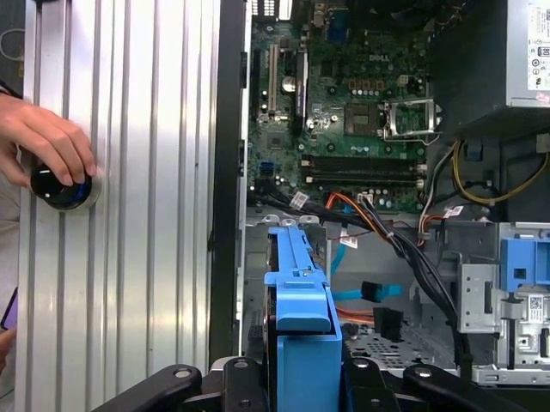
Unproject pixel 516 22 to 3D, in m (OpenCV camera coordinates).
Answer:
(0.220, -0.170, 0.305)

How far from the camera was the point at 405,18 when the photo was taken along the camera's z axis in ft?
1.26

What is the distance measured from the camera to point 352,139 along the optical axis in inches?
17.42

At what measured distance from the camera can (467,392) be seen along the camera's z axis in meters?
0.10

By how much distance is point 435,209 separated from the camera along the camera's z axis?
0.44 metres

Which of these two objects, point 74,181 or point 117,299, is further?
point 117,299

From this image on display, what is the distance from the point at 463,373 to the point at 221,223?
24.3 centimetres

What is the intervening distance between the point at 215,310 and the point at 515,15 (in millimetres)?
372

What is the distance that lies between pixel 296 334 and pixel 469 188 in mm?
426

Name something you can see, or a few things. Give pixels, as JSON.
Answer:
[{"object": "cables", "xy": [378, 227]}]

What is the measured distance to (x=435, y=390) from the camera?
103 mm

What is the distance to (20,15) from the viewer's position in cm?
136.3

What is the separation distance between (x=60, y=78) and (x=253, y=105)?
0.879 feet

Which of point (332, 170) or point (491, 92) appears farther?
point (332, 170)

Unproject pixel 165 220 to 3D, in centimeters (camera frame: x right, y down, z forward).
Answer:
(-14.4, 1.4, 45.6)

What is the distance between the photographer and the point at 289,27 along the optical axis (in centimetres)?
44.3

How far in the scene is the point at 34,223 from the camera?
0.46 metres
